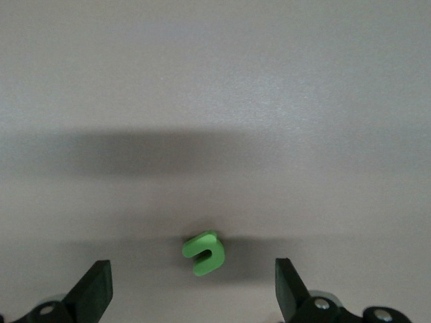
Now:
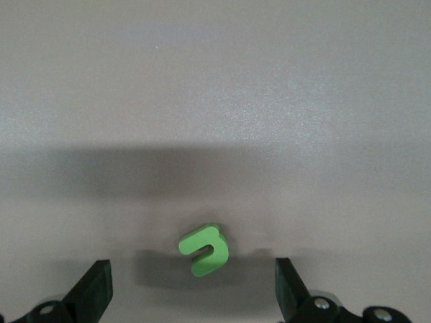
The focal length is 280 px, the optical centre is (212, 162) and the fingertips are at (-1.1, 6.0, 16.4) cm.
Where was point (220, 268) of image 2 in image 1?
[217, 268]
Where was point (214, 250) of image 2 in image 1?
[212, 254]
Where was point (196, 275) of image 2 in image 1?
[196, 274]
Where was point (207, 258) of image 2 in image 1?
[206, 261]
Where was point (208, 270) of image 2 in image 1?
[207, 270]
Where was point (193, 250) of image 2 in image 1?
[193, 254]
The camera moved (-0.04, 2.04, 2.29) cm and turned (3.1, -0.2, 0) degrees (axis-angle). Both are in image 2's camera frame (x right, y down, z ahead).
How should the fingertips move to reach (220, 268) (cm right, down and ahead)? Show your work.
Same point in image 1: (217, 268)
Lens distortion: small
Without the rotation = (217, 268) rotated by (-3.1, 0.2, 0) degrees = (218, 286)
Shift in y = 286 − 268 = 18 px
Pixels from centre = 286 − 162 = 124 px
Depth = (focal length × move down − pixels from centre × move ahead) / shift = (280 × 2.04 − 124 × 2.29) / 18 = (571.2 − 283.96) / 18 = 287.24 / 18 = 16.0 cm
Right of the camera = (x − centre x) × depth / focal length = (220 − 212) × 16.0 / 280 = 0.5 cm
Down from the camera = (y − centre y) × depth / focal length = (268 − 162) × 16.0 / 280 = 6.1 cm
Offset = (right, down, depth) − fingertips = (0.5, 6.1, 16.0) − (-1.1, 6.0, 16.4) = (1.6, 0.1, -0.4) cm
If I closed now, would that point be between the fingertips? yes
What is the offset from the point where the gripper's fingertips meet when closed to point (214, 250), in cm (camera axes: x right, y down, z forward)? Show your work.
Same point in image 1: (212, 254)
Lens distortion: small
Without the rotation = (212, 254) rotated by (-3.1, 0.2, 0) degrees = (213, 271)
Shift in y = 271 − 250 = 21 px
Pixels from centre = 271 − 162 = 109 px
Depth = (focal length × move down − pixels from centre × move ahead) / shift = (280 × 2.04 − 109 × 2.29) / 21 = (571.2 − 249.61) / 21 = 321.59 / 21 = 15.3 cm
Right of the camera = (x − centre x) × depth / focal length = (214 − 212) × 15.3 / 280 = 0.1 cm
Down from the camera = (y − centre y) × depth / focal length = (250 − 162) × 15.3 / 280 = 4.8 cm
Offset = (right, down, depth) − fingertips = (0.1, 4.8, 15.3) − (-1.1, 6.0, 16.4) = (1.2, -1.2, -1.1) cm
If I closed now, would that point be between the fingertips? maybe
